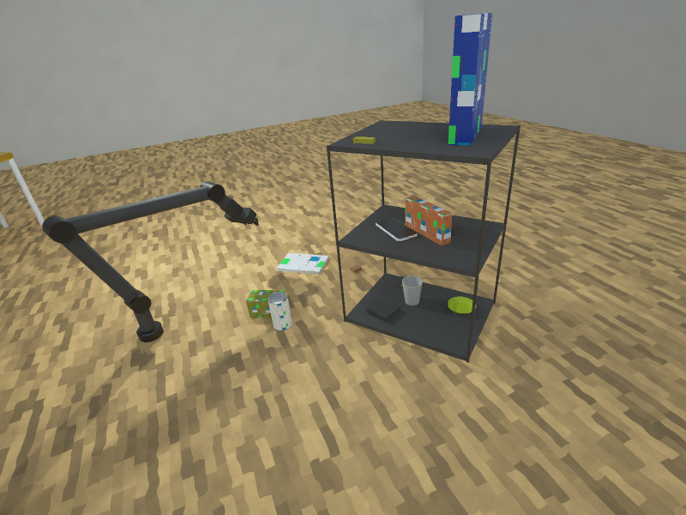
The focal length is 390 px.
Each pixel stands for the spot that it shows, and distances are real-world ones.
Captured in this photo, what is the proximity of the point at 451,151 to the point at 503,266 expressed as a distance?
819mm

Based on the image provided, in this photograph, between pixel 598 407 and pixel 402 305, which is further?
pixel 402 305

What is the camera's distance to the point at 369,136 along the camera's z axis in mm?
1122

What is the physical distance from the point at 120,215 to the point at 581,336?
145.0 centimetres

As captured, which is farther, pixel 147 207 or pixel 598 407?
pixel 147 207

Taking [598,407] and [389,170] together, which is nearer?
[598,407]

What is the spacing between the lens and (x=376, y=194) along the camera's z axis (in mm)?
2372

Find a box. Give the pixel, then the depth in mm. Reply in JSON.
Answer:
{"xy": [468, 76], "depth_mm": 884}

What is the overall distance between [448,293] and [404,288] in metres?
0.185

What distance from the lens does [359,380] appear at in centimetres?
113.6

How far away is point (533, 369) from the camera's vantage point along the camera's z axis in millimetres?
1120

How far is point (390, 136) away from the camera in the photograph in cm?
110.2

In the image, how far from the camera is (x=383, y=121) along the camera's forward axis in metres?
1.274

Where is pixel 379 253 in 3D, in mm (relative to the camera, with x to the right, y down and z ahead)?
(106, -11, 1149)

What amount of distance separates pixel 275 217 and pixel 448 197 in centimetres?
98.5

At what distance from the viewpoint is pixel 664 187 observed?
212.3cm

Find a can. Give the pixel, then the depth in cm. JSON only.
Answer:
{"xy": [279, 311], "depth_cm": 130.8}

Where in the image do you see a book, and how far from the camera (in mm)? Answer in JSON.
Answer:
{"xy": [303, 263], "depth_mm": 1705}

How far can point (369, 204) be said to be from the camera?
2245mm

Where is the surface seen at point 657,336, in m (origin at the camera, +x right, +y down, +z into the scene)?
(0.950, 0.240, 1.190)
